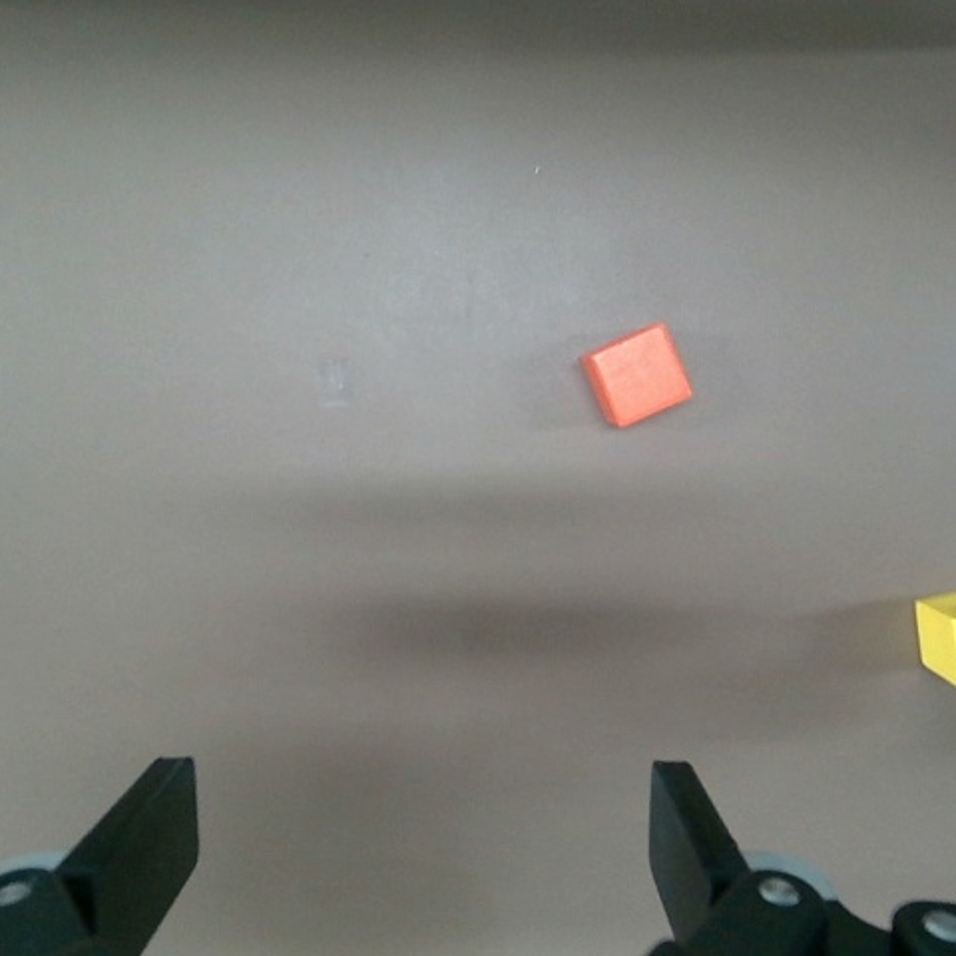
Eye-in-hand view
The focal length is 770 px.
In a copy of this image mirrored top-to-bottom, is the yellow block at pixel 939,616 to the right or left of the cube at pixel 638,377?

right

Switching this landscape shot to portrait by rotating it 90 degrees to the left, is the cube at pixel 638,377 below or above the yellow block at pixel 939,616?

below

